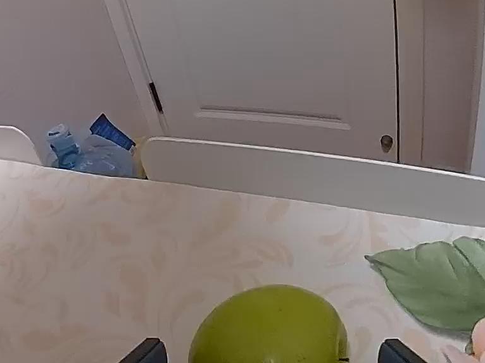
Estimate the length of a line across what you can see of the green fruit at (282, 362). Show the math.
Real size: about 4.5 cm
Edges: (189, 362), (346, 362)
Apparent size = 346 - 189 = 157 px
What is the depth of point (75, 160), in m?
0.961
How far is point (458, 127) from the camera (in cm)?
110.8
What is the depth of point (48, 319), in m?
0.222
